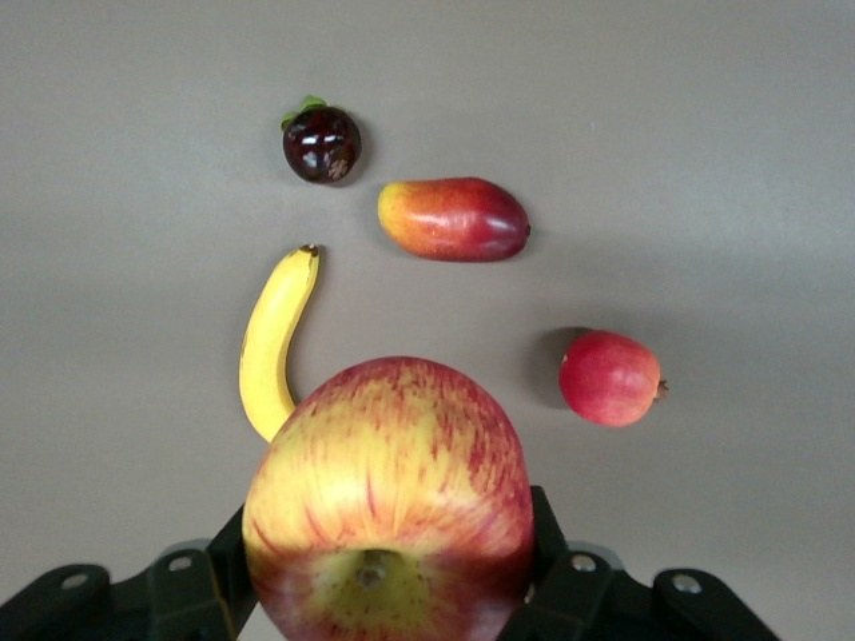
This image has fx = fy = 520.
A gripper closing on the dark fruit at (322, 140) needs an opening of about six centimetres.
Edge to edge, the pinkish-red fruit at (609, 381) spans eight centimetres.
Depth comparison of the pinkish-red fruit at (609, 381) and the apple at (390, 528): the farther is the pinkish-red fruit.
